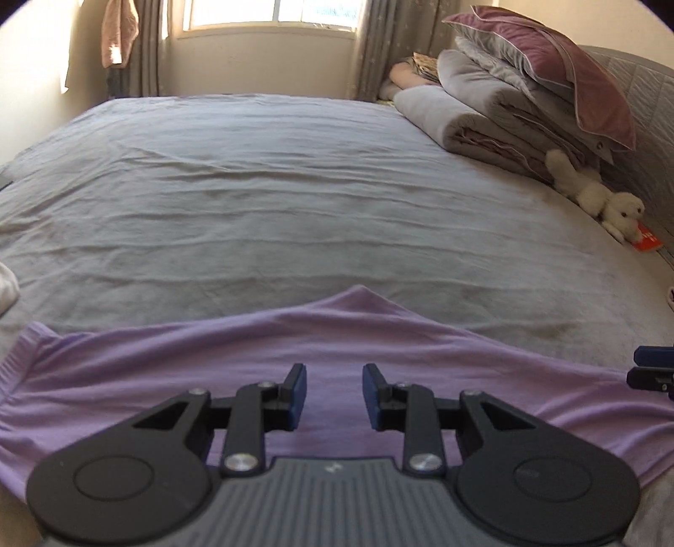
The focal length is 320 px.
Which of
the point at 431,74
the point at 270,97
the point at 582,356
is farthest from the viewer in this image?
the point at 431,74

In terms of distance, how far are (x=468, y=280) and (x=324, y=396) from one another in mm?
195

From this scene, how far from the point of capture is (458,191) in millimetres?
487

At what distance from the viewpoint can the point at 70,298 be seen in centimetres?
19.8

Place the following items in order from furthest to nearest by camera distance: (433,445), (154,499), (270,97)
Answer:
1. (270,97)
2. (433,445)
3. (154,499)

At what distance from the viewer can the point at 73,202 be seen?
0.322 metres

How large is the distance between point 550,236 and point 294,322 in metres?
0.457

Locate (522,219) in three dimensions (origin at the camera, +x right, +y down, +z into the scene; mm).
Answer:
(321, -129, 451)

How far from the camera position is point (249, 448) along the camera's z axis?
63mm

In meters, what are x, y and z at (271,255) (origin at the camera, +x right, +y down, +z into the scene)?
(-0.055, -0.037, 0.277)

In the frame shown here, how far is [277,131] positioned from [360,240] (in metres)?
0.479

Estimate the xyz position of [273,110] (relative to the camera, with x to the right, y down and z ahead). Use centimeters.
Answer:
(-19.0, -59.4, 86.9)

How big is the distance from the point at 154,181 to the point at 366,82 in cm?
216.2

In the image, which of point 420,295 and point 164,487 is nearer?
point 164,487

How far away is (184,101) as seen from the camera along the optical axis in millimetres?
1027

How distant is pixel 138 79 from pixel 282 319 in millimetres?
2606

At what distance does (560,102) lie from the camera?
520mm

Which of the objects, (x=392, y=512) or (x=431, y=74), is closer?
(x=392, y=512)

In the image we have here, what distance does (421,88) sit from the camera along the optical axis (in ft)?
3.068

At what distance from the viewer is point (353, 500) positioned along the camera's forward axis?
0.167 feet

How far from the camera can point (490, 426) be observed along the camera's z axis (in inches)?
2.68

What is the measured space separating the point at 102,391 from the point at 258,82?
250.6cm

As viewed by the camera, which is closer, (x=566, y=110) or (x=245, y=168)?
(x=245, y=168)
